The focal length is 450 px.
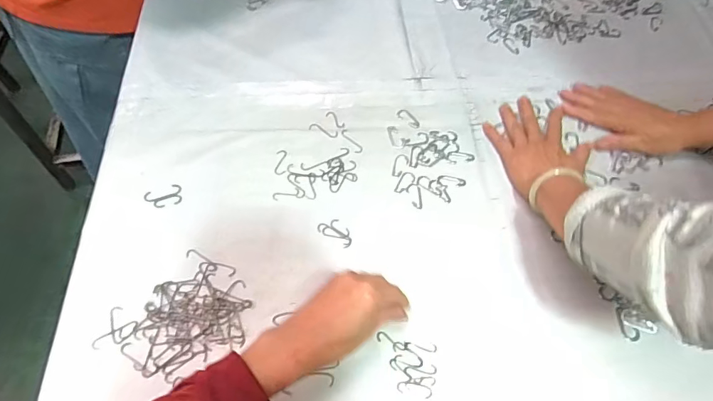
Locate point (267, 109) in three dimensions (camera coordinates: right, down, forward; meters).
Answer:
(-0.122, -0.126, 0.616)

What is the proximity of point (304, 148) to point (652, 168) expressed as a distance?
1.459 feet

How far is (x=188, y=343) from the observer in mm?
454

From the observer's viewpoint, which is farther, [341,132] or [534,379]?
[341,132]

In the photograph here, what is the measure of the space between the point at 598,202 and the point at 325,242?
28.1 centimetres

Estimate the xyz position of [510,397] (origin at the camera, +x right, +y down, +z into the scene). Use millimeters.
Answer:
(154, 196, 445)

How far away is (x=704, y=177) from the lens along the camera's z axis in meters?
0.554

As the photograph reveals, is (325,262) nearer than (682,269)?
No

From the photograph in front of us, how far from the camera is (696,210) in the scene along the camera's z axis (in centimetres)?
30.4

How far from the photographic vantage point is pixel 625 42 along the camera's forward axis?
0.685 meters

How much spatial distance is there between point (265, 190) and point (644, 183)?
47.1cm

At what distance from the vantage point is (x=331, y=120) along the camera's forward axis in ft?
1.983

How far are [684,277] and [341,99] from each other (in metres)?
0.448

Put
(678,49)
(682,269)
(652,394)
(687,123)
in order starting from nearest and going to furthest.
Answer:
(682,269) < (652,394) < (687,123) < (678,49)

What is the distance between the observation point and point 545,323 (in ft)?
1.585

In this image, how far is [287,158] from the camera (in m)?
0.573

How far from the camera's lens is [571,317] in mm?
486

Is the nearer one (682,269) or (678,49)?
(682,269)

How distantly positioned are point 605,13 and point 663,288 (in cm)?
57.2

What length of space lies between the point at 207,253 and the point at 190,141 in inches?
6.50

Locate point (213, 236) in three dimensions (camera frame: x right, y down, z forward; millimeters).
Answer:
(-166, 42, 516)

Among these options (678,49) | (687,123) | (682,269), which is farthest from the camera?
(678,49)

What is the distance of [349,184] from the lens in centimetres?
55.6
